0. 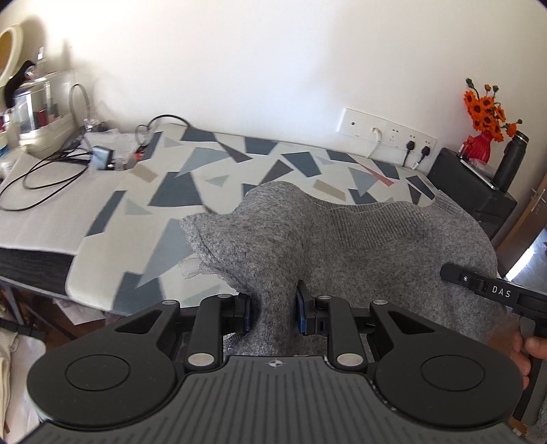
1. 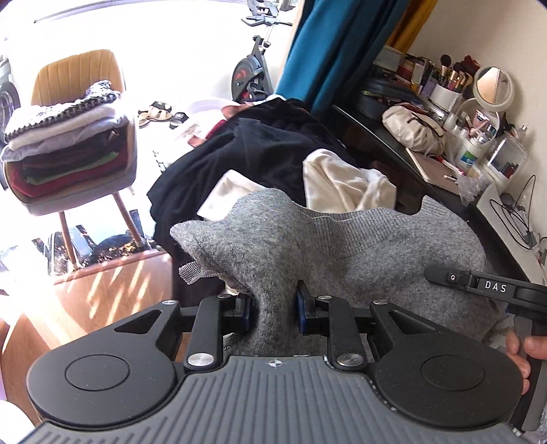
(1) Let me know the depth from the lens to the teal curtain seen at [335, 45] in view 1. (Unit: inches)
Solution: 26.0 inches
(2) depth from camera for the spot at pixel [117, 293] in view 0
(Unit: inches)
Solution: 11.5 inches
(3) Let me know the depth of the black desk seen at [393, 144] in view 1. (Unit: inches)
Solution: 28.1 inches
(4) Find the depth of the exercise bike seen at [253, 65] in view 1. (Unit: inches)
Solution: 64.9 inches
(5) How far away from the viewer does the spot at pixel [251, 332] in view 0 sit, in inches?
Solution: 4.3 inches
